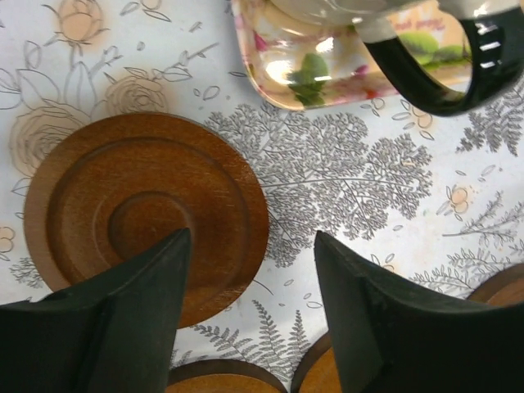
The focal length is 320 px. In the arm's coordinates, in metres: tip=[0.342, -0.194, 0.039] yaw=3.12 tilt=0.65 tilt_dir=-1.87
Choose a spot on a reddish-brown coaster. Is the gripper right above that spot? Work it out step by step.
Reddish-brown coaster: at (143, 209)
Spot straight below the gripper: (251, 235)
Gap right in the picture: about -0.048 m
Gap up in the picture: about 0.014 m
Picture right, in the arm's axes = (cos(yaw), sin(yaw)) = (cos(3.12), sin(3.12)) = (-1.000, 0.022)
Picture up, in the arm's axes = (-sin(yaw), cos(yaw)) = (-0.022, -1.000)
Move = gap right * picture right + gap up * picture up = -0.048 * (-1.000, 0.022) + 0.014 * (-0.022, -1.000) = (0.048, -0.015) m
Target = tip + move = (0.342, -0.194) + (0.048, -0.015) = (0.390, -0.209) m
Distance to move = sqrt(0.048^2 + (-0.015)^2) = 0.050 m
Lined up (within 0.02 m)? 0.050 >= 0.02, so no
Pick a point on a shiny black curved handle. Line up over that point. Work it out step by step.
Shiny black curved handle: at (441, 88)
Spot straight below the gripper: (251, 235)
Gap right in the picture: about 0.060 m
Gap up in the picture: about 0.064 m
Picture right, in the arm's axes = (cos(yaw), sin(yaw)) = (cos(3.12), sin(3.12)) = (-1.000, 0.022)
Picture up, in the arm's axes = (-sin(yaw), cos(yaw)) = (-0.022, -1.000)
Move = gap right * picture right + gap up * picture up = 0.060 * (-1.000, 0.022) + 0.064 * (-0.022, -1.000) = (-0.061, -0.063) m
Target = tip + move = (0.342, -0.194) + (-0.061, -0.063) = (0.281, -0.257) m
Distance to move = sqrt((-0.061)^2 + (-0.063)^2) = 0.088 m
Lined up before the move (within 0.02 m)? 0.088 >= 0.02, so no
